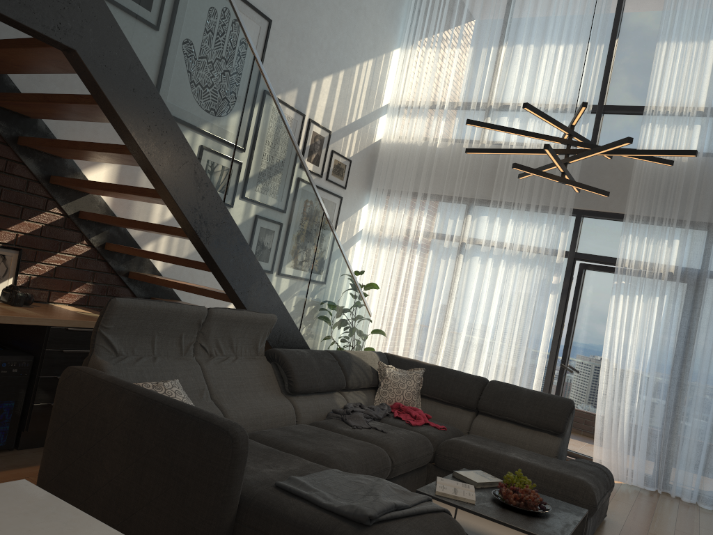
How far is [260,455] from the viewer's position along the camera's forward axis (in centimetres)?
281

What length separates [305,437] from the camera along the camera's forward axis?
3.33 meters

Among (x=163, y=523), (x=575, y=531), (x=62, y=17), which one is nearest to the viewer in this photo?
(x=163, y=523)

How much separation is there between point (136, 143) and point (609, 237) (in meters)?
4.83

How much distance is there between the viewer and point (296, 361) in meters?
3.97

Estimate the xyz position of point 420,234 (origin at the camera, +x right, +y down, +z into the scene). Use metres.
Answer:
(0.71, -0.37, 6.86)

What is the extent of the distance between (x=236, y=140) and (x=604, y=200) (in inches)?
159

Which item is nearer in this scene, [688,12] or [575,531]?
[575,531]

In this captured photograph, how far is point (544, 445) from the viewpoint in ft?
14.2

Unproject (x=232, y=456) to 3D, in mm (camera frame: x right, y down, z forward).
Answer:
(-453, 692, 2261)

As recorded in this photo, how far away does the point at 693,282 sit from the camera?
5.51 meters

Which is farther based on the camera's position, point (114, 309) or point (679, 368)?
point (679, 368)

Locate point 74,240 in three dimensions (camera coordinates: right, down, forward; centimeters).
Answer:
(-189, -18, 413)

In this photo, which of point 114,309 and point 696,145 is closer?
point 114,309

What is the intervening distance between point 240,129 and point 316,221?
1034mm

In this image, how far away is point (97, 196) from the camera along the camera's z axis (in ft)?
13.8

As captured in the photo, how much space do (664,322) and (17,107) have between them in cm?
540

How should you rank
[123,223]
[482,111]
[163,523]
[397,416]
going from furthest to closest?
[482,111]
[397,416]
[123,223]
[163,523]

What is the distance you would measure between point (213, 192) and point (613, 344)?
3.99m

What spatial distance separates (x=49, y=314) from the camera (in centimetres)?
355

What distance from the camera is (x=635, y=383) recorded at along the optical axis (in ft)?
18.2

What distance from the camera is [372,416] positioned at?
13.6 ft

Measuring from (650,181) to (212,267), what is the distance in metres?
4.27
